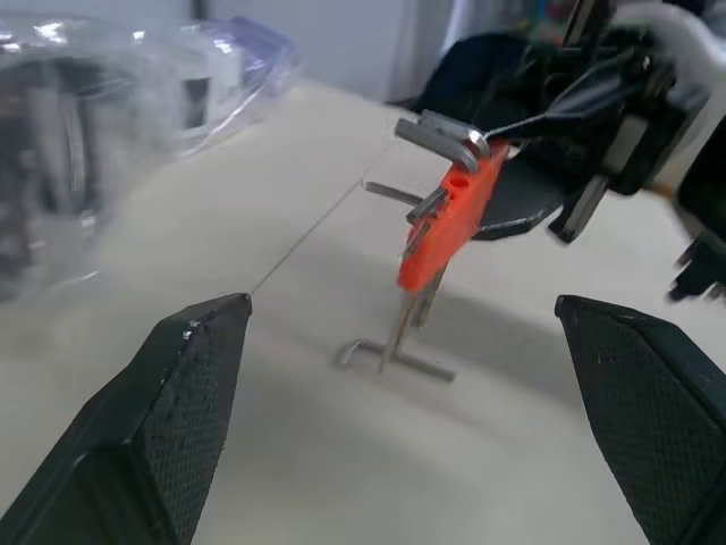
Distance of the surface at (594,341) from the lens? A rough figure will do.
About 84 mm from the camera.

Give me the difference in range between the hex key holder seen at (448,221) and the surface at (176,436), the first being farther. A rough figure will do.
Around 38 mm deeper.

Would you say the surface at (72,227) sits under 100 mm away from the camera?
Nope

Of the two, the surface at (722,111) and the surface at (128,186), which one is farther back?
I think the surface at (128,186).

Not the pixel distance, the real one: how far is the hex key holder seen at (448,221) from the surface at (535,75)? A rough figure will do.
approx 84 mm

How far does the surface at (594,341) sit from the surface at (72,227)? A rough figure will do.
~287 mm

